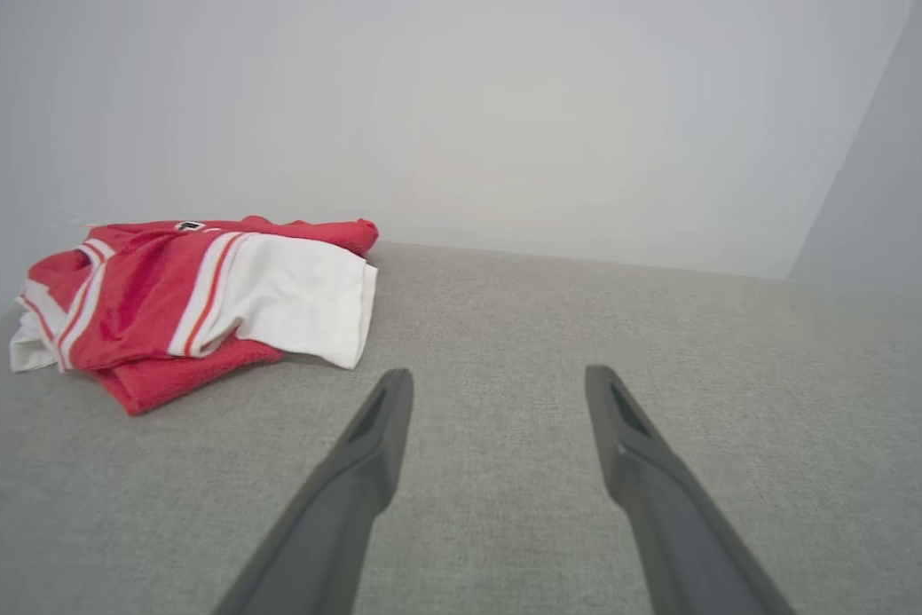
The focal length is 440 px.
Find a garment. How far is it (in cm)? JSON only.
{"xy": [193, 296], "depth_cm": 26.2}
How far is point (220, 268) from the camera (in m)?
0.277
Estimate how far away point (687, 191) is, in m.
0.650
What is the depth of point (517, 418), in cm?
25.0
